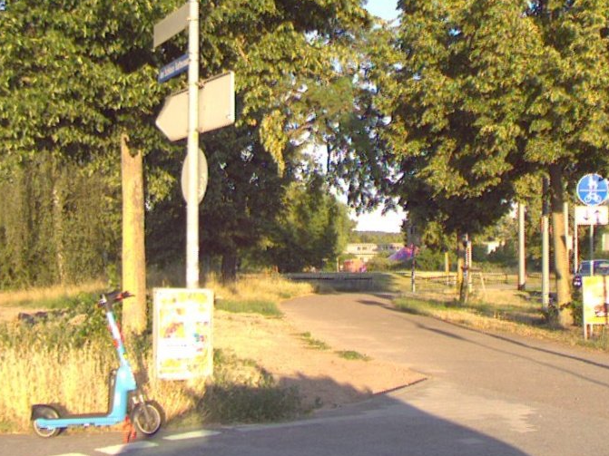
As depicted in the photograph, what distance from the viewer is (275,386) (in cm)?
1037

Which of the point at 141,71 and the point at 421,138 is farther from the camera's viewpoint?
the point at 421,138

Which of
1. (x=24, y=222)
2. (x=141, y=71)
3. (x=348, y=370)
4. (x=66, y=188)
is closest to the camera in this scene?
(x=141, y=71)

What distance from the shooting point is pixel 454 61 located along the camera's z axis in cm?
2140

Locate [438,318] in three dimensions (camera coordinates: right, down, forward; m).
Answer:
(3.21, 2.11, 22.18)

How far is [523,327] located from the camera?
63.4ft

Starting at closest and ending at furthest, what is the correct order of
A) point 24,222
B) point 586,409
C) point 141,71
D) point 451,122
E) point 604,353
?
1. point 586,409
2. point 141,71
3. point 604,353
4. point 451,122
5. point 24,222

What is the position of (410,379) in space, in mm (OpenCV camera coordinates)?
(1334, 1863, 11633)

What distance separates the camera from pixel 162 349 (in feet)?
29.0

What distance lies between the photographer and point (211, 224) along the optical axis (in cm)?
2942

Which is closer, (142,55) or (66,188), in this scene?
(142,55)

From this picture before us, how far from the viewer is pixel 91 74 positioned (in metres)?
11.1

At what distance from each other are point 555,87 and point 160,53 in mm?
8318

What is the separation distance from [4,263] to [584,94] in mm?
24256

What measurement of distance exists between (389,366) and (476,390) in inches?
87.4

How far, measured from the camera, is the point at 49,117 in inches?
444

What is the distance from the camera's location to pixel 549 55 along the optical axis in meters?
16.7

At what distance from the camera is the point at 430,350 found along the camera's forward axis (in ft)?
48.3

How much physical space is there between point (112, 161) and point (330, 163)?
97.7ft

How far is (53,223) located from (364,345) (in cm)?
2030

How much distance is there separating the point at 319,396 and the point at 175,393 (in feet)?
5.35

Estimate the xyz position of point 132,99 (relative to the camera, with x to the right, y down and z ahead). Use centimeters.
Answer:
(-219, -158, 1130)

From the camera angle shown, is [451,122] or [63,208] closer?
[451,122]
